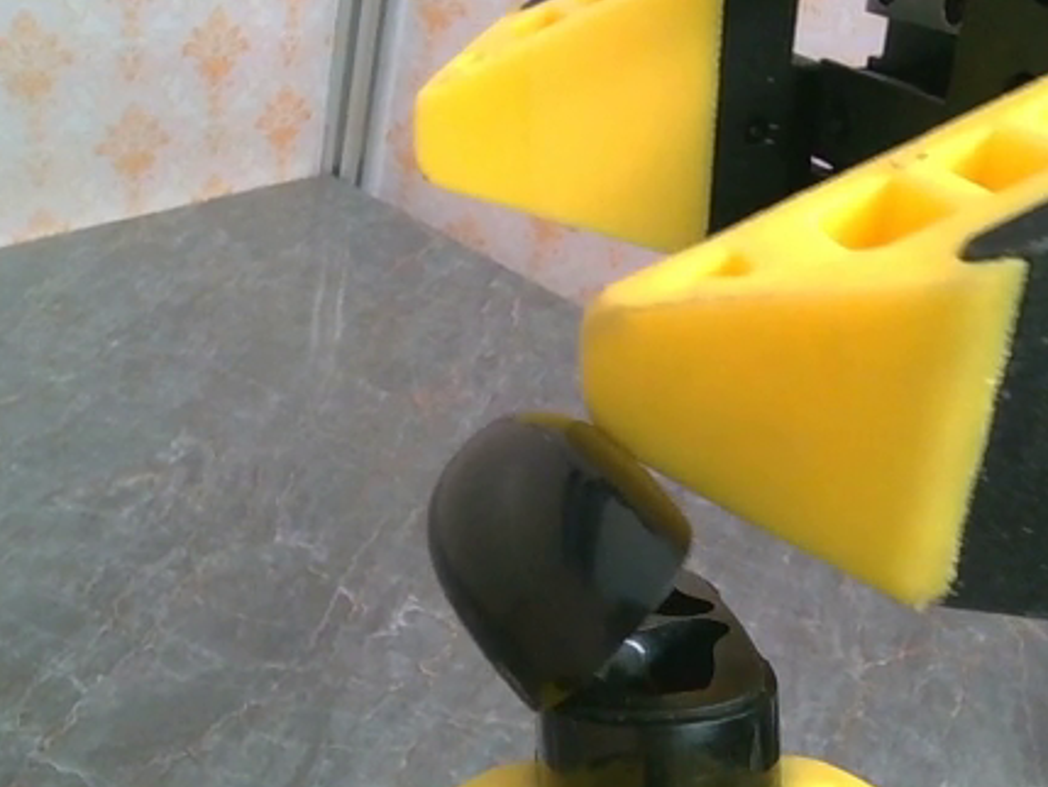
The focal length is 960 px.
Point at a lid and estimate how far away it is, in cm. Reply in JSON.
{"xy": [555, 538], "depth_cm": 8.0}
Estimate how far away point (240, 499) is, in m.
0.48
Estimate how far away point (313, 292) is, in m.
0.66
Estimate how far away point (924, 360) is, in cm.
7.7
